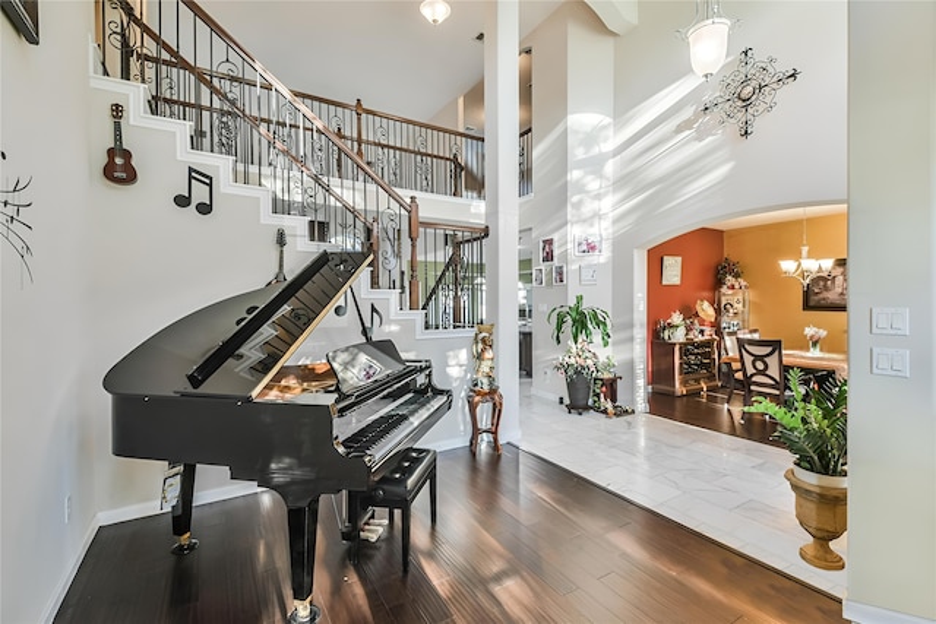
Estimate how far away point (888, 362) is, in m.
1.733
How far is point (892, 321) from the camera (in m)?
1.729
